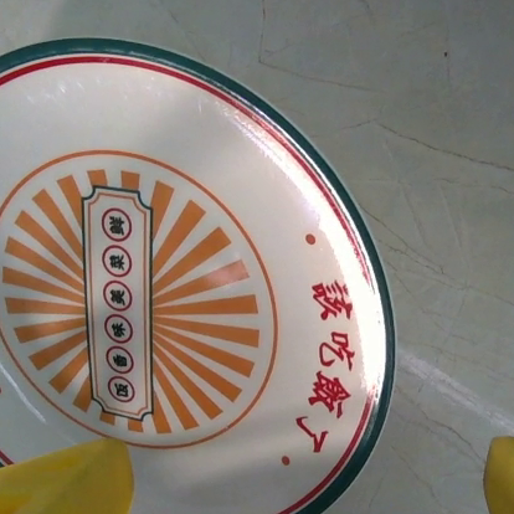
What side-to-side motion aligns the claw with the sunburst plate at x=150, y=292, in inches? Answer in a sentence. The left-right offset of the sunburst plate at x=150, y=292 with respect to the end effector is 2.1 inches to the left.
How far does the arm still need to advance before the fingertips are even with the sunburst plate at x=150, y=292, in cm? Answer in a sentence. Along the gripper's pointing direction, the sunburst plate at x=150, y=292 lies ahead of the fingertips by 8.1 centimetres.
